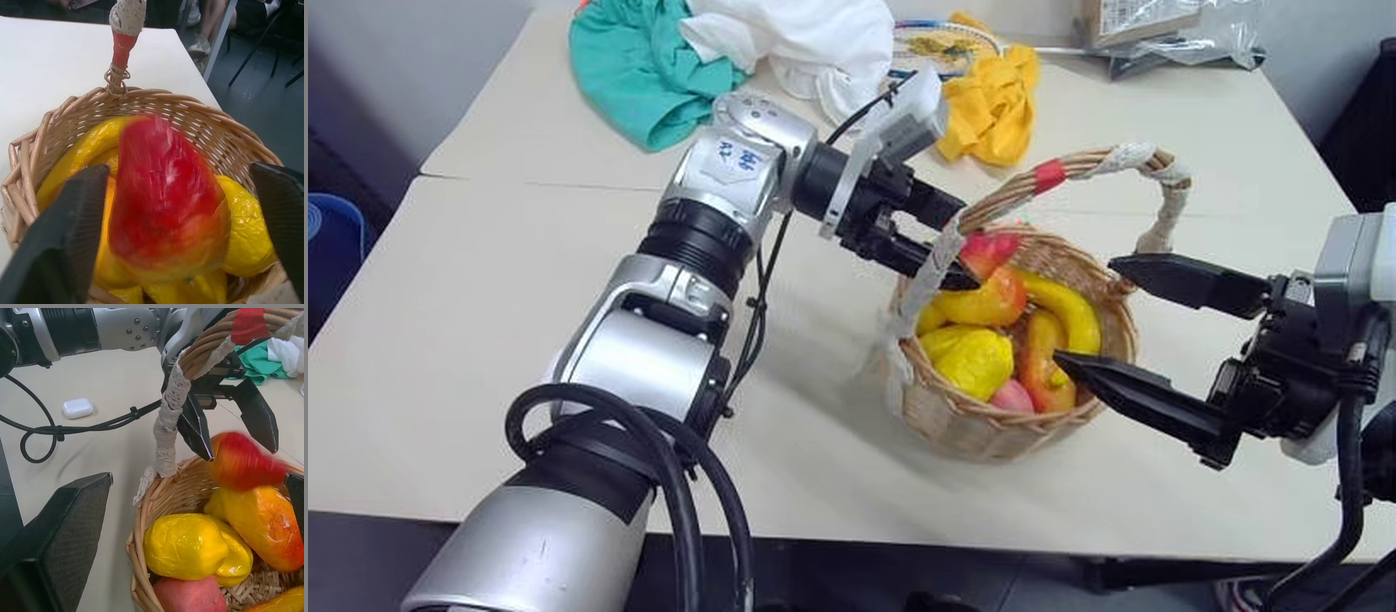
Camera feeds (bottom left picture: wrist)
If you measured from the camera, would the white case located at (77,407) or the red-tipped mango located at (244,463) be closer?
The red-tipped mango
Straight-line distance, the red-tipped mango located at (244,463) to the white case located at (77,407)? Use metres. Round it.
0.34 metres
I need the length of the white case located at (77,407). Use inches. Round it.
2 inches
